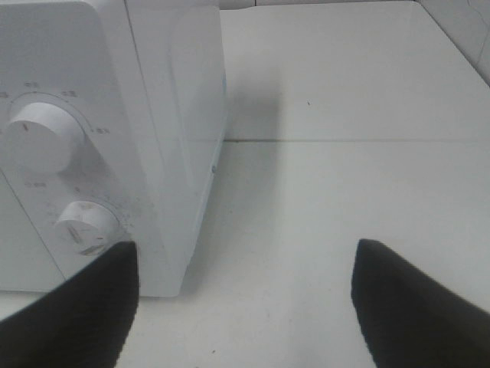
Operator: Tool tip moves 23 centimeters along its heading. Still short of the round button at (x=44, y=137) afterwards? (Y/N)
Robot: N.
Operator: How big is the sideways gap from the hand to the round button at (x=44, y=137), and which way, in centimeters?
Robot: Left 10.2 centimeters.
